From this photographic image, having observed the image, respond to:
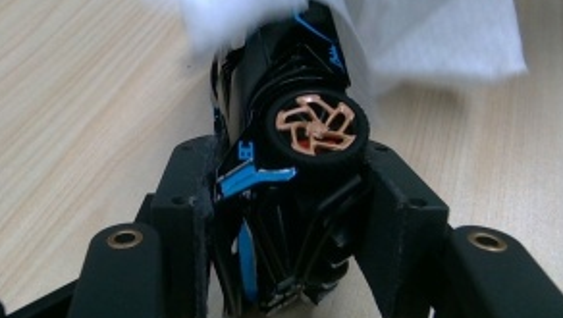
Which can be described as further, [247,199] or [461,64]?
[461,64]

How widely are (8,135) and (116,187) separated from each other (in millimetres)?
64

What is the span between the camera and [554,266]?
0.450ft

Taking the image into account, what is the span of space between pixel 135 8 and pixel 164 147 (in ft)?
0.354

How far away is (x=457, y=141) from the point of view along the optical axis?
0.167 meters

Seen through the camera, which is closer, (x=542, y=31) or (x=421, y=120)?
(x=421, y=120)

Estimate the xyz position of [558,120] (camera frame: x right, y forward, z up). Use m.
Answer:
(0.107, 0.172, 0.015)

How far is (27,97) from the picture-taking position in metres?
0.188

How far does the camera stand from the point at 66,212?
15.0cm

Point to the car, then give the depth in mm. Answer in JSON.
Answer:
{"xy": [288, 151], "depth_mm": 75}

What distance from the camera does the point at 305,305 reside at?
0.130 metres

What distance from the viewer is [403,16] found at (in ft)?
0.493

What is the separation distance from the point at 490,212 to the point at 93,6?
226 mm

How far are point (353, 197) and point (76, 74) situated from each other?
6.79 inches

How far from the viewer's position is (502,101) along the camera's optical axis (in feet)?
0.587

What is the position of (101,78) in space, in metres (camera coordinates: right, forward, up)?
(-0.088, 0.194, 0.039)

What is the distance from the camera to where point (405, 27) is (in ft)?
0.502

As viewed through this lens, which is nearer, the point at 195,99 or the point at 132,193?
the point at 132,193
